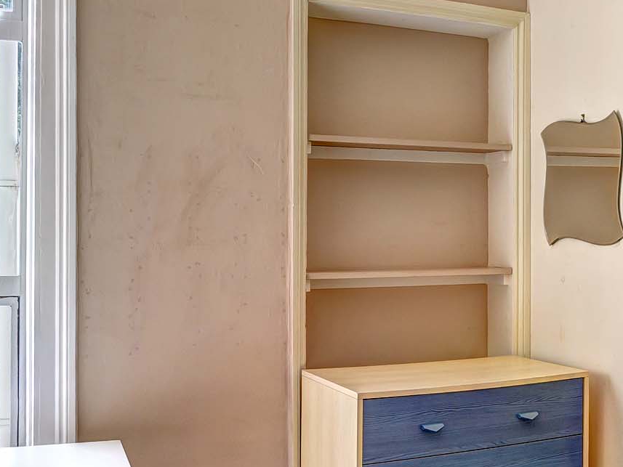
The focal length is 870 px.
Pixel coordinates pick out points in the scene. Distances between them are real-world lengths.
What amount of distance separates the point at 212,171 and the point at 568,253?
1109mm

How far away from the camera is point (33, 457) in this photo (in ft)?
7.31

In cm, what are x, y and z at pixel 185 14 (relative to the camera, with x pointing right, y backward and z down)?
(-34, -261, -62)

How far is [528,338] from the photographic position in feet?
9.31

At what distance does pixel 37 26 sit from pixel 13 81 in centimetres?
17

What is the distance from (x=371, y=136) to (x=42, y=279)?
107cm

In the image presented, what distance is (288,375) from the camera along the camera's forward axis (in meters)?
2.64

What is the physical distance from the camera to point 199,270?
259 centimetres

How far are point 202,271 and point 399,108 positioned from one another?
851 mm

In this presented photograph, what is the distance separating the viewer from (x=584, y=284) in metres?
2.59

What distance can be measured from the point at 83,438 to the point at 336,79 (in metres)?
1.30

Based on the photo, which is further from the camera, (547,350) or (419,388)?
(547,350)

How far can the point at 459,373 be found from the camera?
8.30 feet

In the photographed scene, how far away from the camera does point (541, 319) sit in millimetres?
2789

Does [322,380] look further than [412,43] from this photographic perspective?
No

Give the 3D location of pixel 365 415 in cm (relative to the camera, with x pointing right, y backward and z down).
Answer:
(14, -221, 46)

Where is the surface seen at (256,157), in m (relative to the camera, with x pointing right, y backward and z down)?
(-0.15, -2.64, -0.22)

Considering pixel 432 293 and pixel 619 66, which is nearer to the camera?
pixel 619 66

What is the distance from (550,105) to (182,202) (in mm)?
1190

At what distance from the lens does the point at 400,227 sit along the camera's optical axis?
9.46 feet

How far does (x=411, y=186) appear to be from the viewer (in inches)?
114
